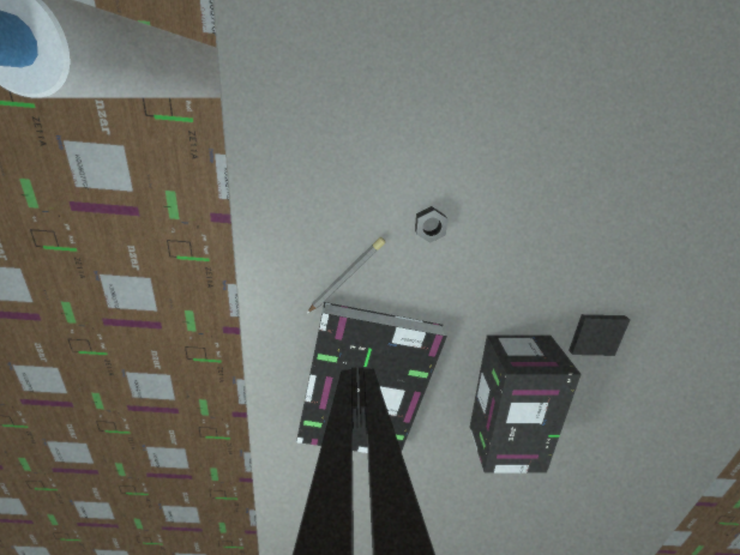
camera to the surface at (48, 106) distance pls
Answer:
35.3 inches
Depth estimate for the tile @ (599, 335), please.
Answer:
18.3 inches
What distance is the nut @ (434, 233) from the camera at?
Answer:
15.7 inches
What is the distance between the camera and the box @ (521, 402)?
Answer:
16.8 inches
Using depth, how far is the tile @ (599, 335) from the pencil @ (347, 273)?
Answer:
13.1 inches
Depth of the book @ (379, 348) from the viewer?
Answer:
17.7 inches
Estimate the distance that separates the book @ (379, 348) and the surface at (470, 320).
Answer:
4.8 inches
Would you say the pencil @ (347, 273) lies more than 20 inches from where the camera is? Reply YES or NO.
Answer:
NO
